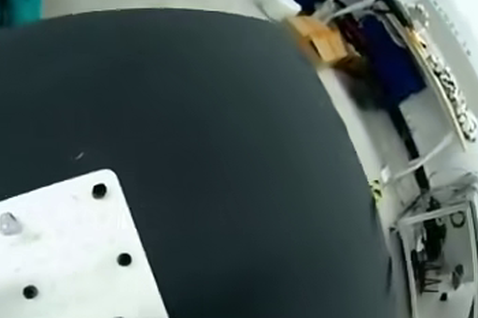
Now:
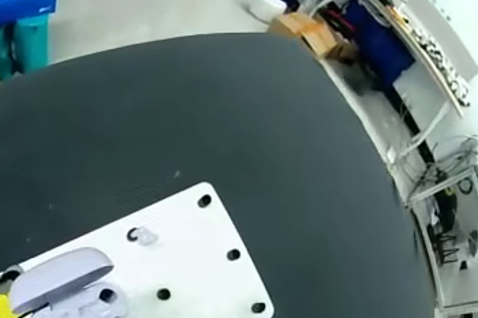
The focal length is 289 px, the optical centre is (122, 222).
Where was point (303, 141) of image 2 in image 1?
[260, 138]
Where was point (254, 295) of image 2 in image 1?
[146, 310]
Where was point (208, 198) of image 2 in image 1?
[103, 188]
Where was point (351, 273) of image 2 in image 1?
[293, 303]
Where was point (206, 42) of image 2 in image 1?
[166, 18]
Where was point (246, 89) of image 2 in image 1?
[198, 71]
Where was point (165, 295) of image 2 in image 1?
[32, 294]
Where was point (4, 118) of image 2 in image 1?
out of view
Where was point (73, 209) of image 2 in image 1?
out of view
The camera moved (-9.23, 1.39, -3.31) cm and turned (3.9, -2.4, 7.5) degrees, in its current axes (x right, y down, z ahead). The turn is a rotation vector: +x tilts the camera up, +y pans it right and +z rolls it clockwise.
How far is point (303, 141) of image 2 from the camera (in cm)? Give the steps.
Match in image 1: (260, 138)
Lens distortion: too large to triangulate
Depth ≈ 33.5 cm
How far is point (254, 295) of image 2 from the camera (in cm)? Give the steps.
Match in image 1: (146, 310)
Lens distortion: too large to triangulate
Depth ≈ 26.1 cm
